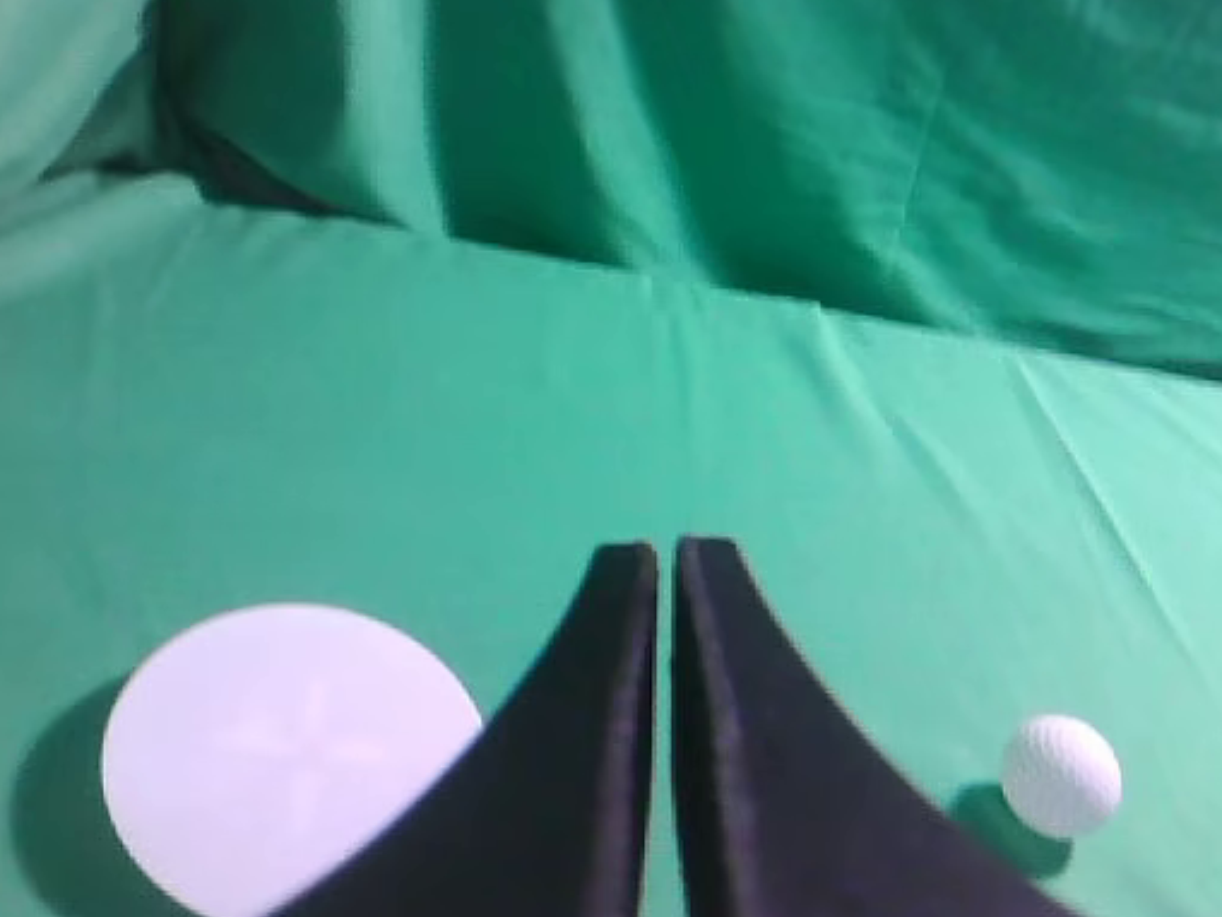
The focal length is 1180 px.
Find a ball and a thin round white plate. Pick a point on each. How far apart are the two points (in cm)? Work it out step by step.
Ball: pixel (1062, 778), depth ≈ 40.1 cm
Thin round white plate: pixel (280, 730), depth ≈ 37.4 cm
Offset in the image plane ≈ 25.6 cm
Depth offset = 40.1 - 37.4 = 2.7 cm
Total distance = sqrt(offset in the image plane^2 + depth offset^2) = sqrt(25.6^2 + 2.7^2) = 25.7 cm
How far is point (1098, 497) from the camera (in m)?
0.632
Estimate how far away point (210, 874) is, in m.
0.328
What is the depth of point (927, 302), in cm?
79.7
